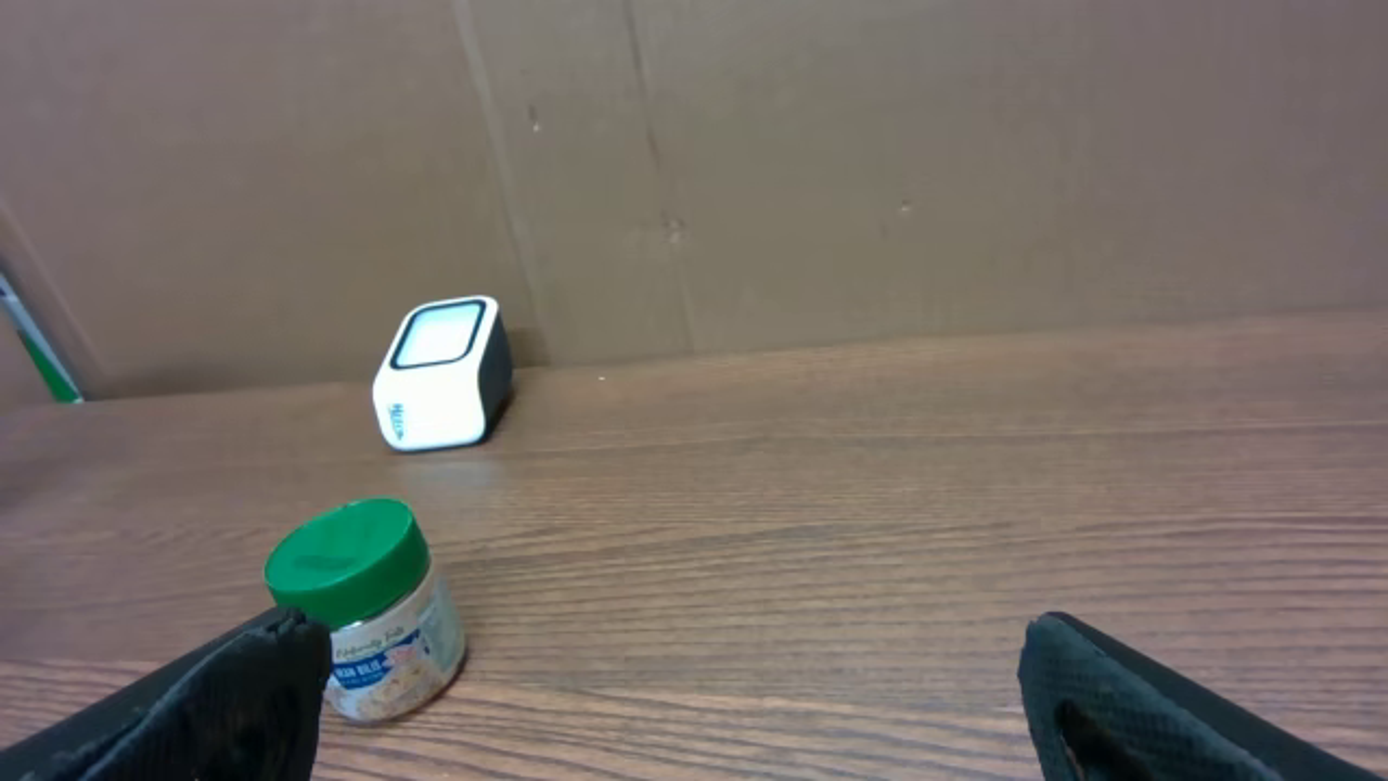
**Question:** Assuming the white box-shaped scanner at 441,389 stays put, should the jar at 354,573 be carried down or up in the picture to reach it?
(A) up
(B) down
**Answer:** A

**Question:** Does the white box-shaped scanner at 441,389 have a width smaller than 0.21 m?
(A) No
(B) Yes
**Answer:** B

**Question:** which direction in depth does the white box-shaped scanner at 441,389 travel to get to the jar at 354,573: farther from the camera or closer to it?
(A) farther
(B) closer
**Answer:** B

